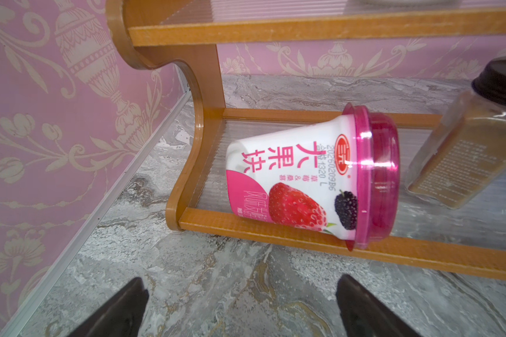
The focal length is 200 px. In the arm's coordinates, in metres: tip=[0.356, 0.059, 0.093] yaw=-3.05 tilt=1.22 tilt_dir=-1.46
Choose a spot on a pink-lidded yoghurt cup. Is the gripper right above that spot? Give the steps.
Pink-lidded yoghurt cup: pixel (313, 177)
Spot straight below the gripper: (249, 317)
Gap right in the picture ≈ 0.048 m
Gap up in the picture ≈ 0.059 m
Picture right, in the arm's axes = (cos(yaw), sin(yaw)) = (cos(-3.05), sin(-3.05)) = (-0.996, -0.091)
Picture up, in the arm's axes = (-sin(yaw), cos(yaw)) = (0.091, -0.996)
Move = gap right × picture right + gap up × picture up = 0.048 × (-0.996, -0.091) + 0.059 × (0.091, -0.996) = (-0.042, -0.063) m
Target = tip + move = (0.356, 0.059) + (-0.042, -0.063) = (0.314, -0.004) m
Length of the move = √((-0.042)² + (-0.063)²) = 0.076 m
Lined up (within 0.02 m)? 0.076 ≥ 0.02, so no
